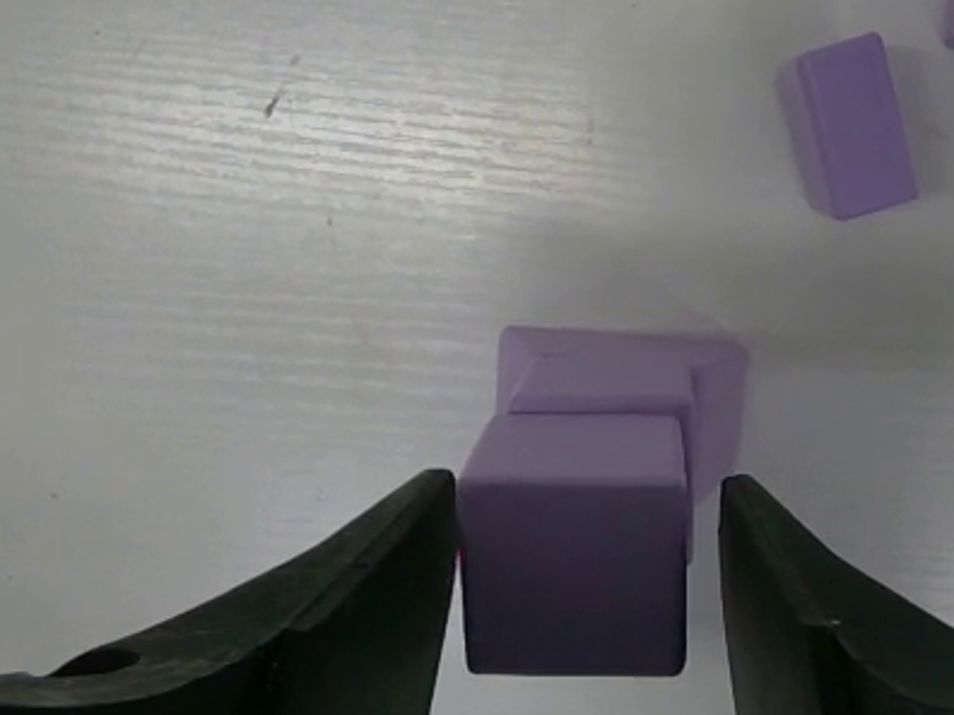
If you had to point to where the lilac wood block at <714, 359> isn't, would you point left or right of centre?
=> Left
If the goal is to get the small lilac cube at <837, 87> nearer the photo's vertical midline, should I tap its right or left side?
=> Right
